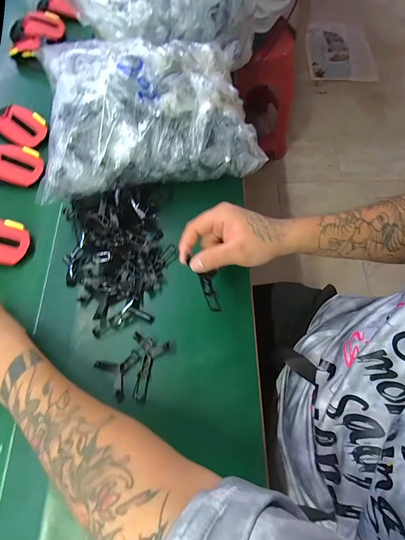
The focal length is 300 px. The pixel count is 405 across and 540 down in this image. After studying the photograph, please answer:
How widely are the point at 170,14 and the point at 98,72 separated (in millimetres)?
173

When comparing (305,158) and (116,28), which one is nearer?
(116,28)

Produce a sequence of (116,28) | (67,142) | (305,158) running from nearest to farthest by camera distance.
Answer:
(67,142) < (116,28) < (305,158)

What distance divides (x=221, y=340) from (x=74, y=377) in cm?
19.2

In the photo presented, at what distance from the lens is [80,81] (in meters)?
0.377

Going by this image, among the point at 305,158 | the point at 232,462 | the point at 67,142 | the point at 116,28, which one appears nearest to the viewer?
the point at 232,462

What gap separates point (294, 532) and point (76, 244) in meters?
0.407

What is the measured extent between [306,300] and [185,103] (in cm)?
40.0

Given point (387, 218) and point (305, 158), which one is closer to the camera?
point (387, 218)

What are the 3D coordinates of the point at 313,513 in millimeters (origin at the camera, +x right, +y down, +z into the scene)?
(130, 285, 350)

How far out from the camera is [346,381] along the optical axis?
1.035ft

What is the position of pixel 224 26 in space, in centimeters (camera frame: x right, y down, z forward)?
(3.5, -39.0, 46.7)

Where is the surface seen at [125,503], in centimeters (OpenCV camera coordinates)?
(-5.5, 16.9, 21.9)

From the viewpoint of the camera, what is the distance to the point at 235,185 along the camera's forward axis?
484mm

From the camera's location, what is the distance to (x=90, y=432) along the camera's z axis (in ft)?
0.869

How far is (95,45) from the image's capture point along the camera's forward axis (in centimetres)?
41.0

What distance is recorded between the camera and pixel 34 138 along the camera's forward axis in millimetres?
511

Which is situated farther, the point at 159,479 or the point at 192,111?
the point at 192,111

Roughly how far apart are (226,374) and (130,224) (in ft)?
0.829

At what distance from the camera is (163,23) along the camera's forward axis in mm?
449

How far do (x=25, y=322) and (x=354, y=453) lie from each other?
44.7 cm

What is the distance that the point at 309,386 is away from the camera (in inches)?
15.44

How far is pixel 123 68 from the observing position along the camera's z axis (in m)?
0.377
